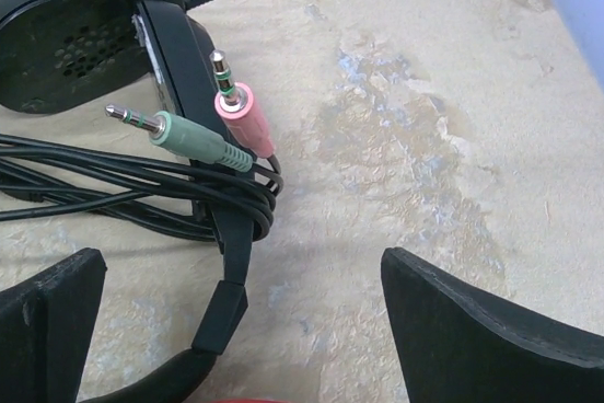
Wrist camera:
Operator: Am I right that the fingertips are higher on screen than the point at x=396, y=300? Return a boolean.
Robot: True.
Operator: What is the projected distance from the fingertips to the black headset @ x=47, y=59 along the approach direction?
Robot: 8.8 cm forward.
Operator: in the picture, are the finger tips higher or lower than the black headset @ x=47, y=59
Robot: Lower.
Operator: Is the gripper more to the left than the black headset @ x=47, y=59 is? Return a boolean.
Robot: False
